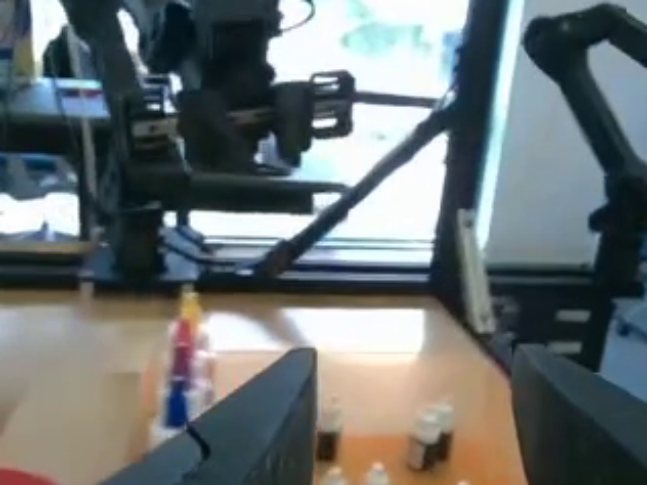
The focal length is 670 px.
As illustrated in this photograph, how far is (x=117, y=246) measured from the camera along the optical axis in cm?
73.7

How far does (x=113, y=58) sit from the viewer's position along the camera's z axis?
2.422 feet

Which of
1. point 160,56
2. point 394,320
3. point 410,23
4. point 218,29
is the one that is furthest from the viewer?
point 410,23

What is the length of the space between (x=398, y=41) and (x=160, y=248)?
1280 millimetres

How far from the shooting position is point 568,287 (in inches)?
32.94

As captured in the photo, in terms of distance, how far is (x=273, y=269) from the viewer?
2.577 ft

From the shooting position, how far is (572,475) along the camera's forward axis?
0.080 m

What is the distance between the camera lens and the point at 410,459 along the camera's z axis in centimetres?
46.3

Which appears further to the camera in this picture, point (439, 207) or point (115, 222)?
point (439, 207)

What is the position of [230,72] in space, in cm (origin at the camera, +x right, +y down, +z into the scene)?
(-7.2, -13.1, 51.7)

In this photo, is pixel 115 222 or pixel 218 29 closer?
pixel 218 29

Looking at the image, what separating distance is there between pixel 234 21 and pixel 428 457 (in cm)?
34.8

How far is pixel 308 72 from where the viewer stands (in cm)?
53.0

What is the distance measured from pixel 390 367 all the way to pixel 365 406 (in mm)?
77

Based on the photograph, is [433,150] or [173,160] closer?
[173,160]

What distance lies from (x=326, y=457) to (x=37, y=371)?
0.823 feet

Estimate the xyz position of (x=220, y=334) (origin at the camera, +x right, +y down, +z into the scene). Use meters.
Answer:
(-0.099, 0.089, 0.641)

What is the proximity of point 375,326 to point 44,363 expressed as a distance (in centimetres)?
32.0

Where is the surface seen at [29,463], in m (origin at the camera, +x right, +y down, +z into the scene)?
(-0.190, 0.143, 0.427)

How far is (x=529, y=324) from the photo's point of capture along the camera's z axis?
33.17 inches

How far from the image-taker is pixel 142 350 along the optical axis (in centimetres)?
59.1

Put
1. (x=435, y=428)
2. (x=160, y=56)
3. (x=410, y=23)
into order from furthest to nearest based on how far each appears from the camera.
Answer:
1. (x=410, y=23)
2. (x=160, y=56)
3. (x=435, y=428)

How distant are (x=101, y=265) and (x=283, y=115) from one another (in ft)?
1.150
